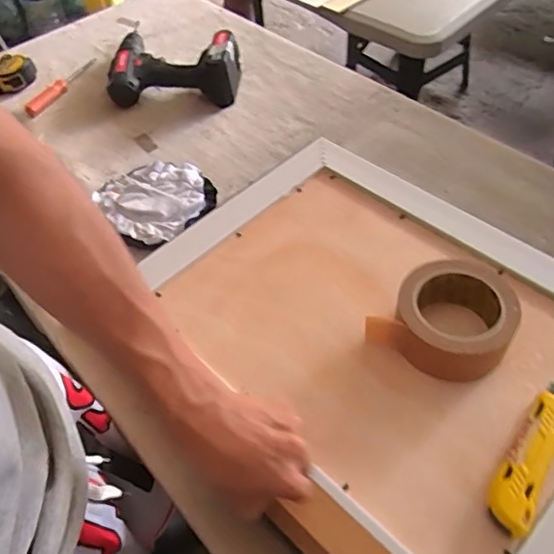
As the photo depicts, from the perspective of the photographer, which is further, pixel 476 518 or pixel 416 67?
pixel 416 67

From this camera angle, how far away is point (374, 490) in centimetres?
45.3

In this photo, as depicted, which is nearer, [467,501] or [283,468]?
[283,468]

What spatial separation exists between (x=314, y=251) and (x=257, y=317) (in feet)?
0.355

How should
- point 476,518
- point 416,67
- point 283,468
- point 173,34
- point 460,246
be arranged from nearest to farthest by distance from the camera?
point 283,468, point 476,518, point 460,246, point 173,34, point 416,67

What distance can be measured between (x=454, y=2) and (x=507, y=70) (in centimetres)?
124.5

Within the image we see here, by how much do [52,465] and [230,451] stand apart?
4.68 inches

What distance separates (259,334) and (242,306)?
0.129 feet

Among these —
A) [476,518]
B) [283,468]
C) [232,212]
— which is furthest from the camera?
[232,212]

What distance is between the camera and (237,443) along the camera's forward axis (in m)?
0.384

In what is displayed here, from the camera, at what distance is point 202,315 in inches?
23.06

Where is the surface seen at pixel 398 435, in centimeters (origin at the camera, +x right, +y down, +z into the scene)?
(10.7, 13.9, 47.9)

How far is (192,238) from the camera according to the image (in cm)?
65.3

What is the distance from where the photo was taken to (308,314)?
568 mm

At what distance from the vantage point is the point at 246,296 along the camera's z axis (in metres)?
0.592

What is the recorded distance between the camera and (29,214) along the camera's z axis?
32.8 cm

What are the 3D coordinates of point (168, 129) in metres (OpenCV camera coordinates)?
(-0.167, -0.228, 0.842)

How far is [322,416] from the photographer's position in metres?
0.499

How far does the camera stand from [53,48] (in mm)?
1032

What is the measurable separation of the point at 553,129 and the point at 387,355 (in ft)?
5.277

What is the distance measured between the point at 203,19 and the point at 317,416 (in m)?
0.861

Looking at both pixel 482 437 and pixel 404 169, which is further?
pixel 404 169

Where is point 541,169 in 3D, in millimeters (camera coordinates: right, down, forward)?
(341, -139, 704)
